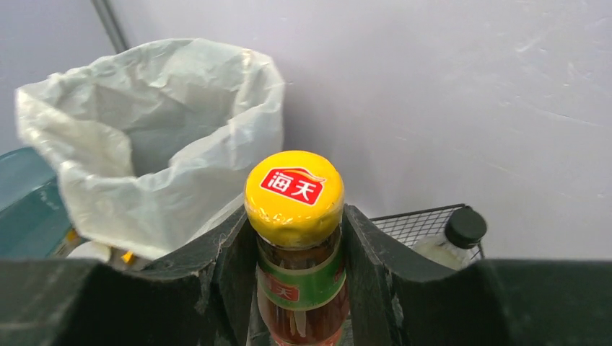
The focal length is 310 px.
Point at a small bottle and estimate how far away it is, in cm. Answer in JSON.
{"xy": [294, 187], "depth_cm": 10.2}
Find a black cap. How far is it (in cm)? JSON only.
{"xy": [466, 226], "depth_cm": 26.9}
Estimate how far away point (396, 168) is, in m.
0.49
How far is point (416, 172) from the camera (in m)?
0.47
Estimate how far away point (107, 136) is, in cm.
42.3
